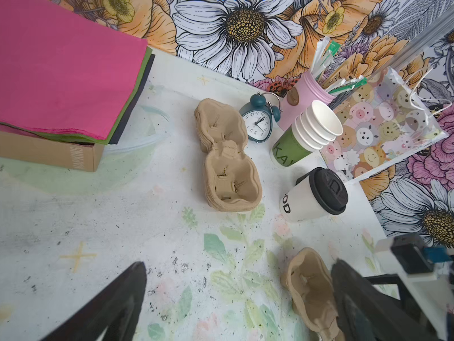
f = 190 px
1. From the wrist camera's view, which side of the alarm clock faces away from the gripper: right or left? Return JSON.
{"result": "right"}
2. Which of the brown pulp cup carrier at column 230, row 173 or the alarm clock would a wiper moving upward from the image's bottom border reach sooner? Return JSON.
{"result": "the brown pulp cup carrier"}
